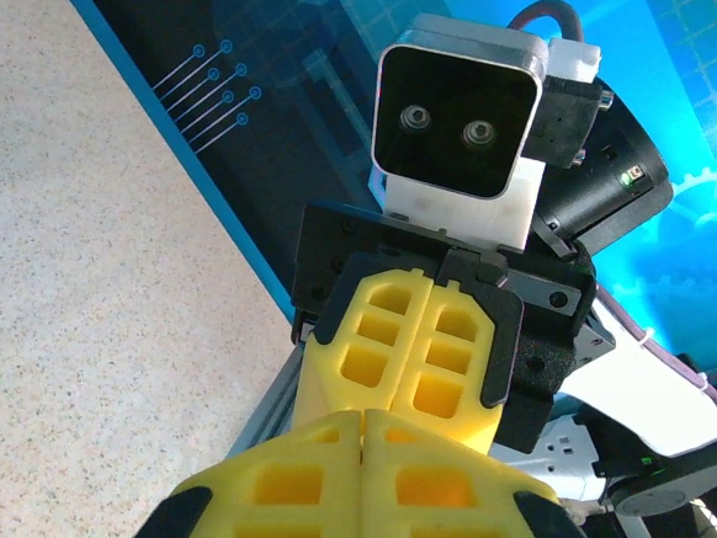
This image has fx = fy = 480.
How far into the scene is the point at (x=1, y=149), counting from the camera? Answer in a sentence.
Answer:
The point at (x=1, y=149) sits about 17.2 inches away.
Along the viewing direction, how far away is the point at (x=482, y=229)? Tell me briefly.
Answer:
About 6.7 inches from the camera.
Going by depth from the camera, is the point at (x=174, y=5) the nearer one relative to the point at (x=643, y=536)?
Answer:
No.
